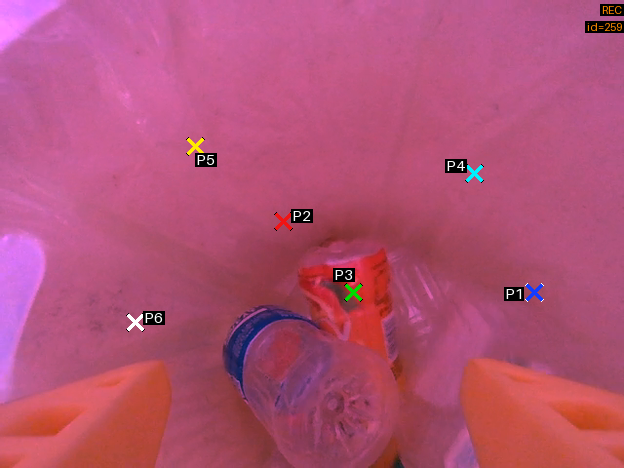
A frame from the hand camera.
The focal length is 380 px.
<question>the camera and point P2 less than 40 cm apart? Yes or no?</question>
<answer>Yes</answer>
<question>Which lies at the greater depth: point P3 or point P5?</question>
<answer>Point P3</answer>
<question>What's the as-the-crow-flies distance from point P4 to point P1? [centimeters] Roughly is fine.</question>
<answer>9 cm</answer>
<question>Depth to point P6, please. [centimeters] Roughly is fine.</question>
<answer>19 cm</answer>
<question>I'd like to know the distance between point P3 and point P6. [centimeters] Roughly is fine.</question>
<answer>13 cm</answer>
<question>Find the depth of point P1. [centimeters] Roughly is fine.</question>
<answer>23 cm</answer>
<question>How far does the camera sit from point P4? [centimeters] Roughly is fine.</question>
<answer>19 cm</answer>
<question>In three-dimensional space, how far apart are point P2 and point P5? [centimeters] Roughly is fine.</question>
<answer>10 cm</answer>
